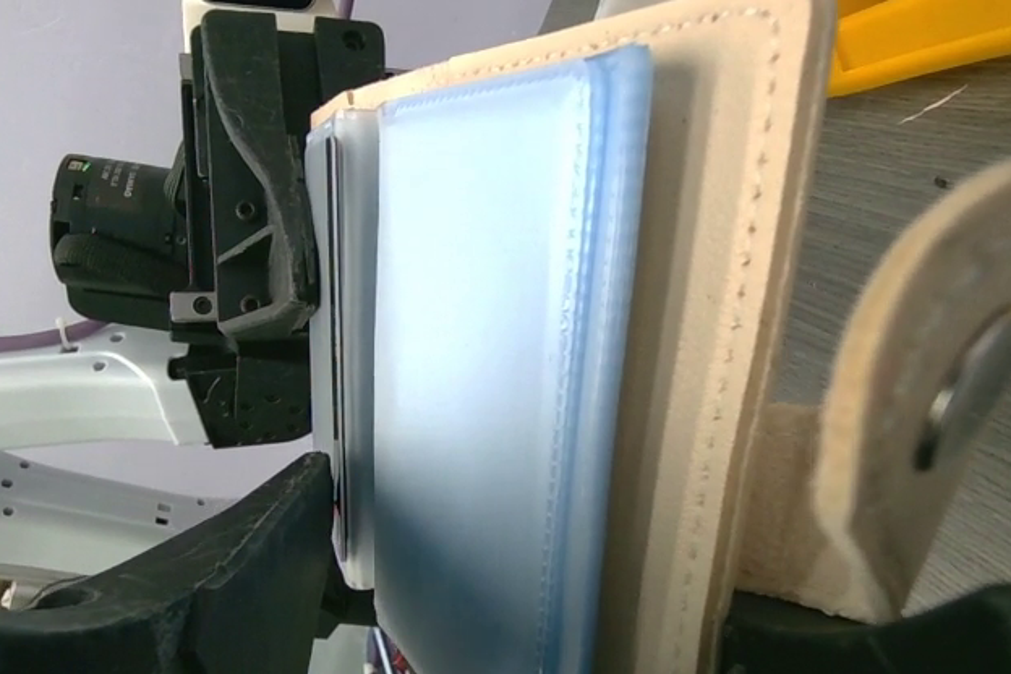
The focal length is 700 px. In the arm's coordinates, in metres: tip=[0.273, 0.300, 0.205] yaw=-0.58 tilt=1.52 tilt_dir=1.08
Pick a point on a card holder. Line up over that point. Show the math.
Card holder: pixel (511, 149)
Spot straight below the gripper: (952, 603)
Offset right in the image ≈ 0.074 m, after correcting for the viewing angle (in raw pixels, the point is left of the landing spot)
Offset up in the image ≈ 0.003 m
Image right, in the arm's axes = (cos(yaw), sin(yaw)) = (cos(-0.58), sin(-0.58)) = (0.836, -0.548)
Image up, in the arm's axes = (-sin(yaw), cos(yaw)) = (0.548, 0.836)
Move = offset right × image right + offset up × image up = 0.074 × (0.836, -0.548) + 0.003 × (0.548, 0.836) = (0.064, -0.038) m
Goal = tip + move = (0.273, 0.300) + (0.064, -0.038) = (0.337, 0.262) m
Length of the move = √(0.064² + (-0.038)²) = 0.074 m
Already lined up (within 0.02 m)? 0.074 ≥ 0.02, so no
